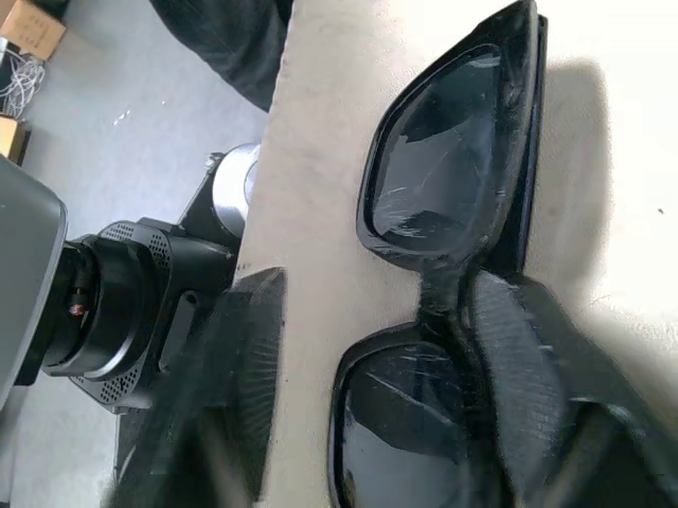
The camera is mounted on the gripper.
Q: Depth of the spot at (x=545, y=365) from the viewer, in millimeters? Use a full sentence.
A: The z-distance from the camera to the spot at (x=545, y=365) is 66 mm.
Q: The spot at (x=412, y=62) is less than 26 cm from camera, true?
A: yep
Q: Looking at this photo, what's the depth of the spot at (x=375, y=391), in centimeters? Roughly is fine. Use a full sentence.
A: The camera is separated from the spot at (x=375, y=391) by 10 cm.
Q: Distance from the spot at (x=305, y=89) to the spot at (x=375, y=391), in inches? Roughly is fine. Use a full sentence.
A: As the crow flies, the spot at (x=375, y=391) to the spot at (x=305, y=89) is 4 in.
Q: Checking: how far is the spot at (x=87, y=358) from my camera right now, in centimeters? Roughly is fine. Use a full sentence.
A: The distance from the camera to the spot at (x=87, y=358) is 21 cm.
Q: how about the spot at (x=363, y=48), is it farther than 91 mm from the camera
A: yep
